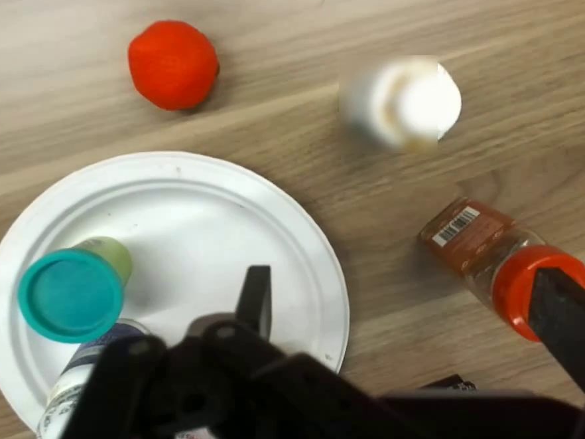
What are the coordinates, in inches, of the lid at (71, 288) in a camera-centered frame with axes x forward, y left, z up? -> [10.1, 5.0, -1.5]
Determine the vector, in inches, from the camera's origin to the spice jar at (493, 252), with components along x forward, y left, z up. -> [9.8, -3.6, -0.7]
